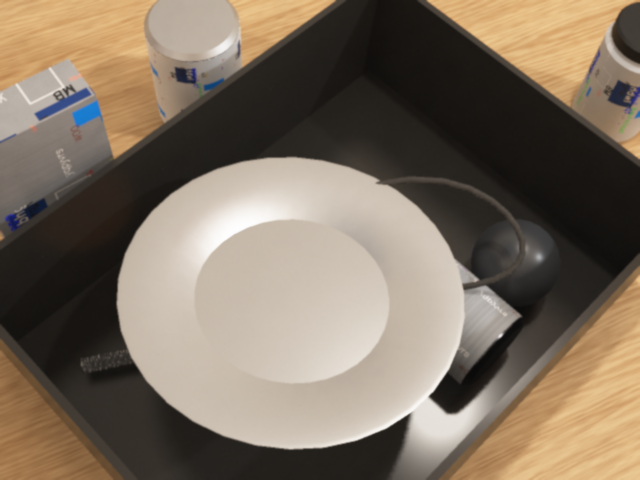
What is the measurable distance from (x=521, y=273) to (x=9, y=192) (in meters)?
0.360

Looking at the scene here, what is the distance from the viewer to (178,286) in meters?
0.583

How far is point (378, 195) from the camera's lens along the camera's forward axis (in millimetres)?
636

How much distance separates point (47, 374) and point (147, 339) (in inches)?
5.50

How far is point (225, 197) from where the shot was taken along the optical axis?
62.7cm

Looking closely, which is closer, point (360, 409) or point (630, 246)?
point (360, 409)

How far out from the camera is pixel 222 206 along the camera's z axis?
0.623 meters

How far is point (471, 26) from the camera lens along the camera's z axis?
83.5 centimetres

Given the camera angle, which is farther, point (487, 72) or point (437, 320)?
point (487, 72)

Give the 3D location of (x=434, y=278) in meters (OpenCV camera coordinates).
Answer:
(0.078, 0.026, 0.597)

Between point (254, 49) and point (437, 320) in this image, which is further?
point (254, 49)

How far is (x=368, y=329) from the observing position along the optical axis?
1.899 ft

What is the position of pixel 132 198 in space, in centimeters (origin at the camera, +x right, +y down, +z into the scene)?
(-13.7, -3.0, 64.4)

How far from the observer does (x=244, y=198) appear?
0.629 metres

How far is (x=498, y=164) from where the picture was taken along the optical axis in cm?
74.3

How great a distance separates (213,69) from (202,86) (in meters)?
0.019

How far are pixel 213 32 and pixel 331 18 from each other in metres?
0.092
